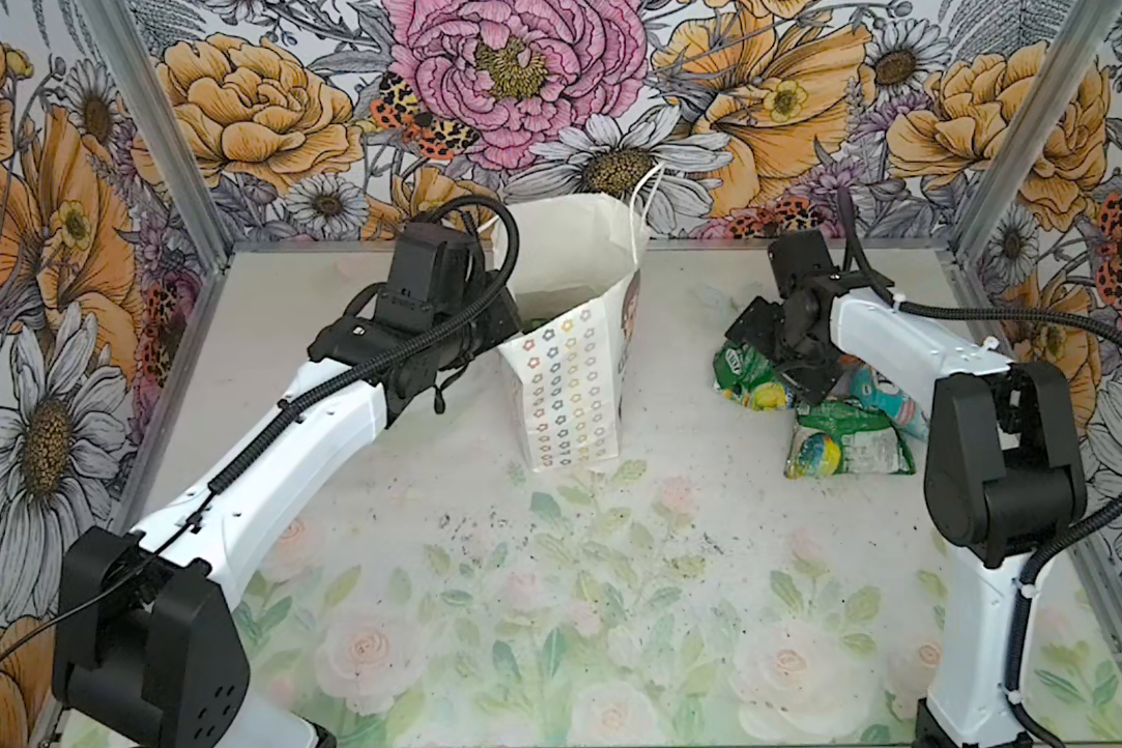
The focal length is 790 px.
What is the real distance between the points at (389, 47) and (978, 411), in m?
0.805
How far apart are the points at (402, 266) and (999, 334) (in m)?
0.971
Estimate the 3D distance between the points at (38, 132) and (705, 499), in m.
0.865
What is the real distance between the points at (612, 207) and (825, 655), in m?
0.547
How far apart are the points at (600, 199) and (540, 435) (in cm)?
28.5
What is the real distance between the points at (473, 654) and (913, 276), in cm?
87.5
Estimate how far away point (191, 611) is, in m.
0.417
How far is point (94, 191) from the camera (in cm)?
95.4
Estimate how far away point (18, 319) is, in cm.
82.4
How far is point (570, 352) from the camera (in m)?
0.832
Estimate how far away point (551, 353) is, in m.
0.817
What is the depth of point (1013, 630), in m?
0.605
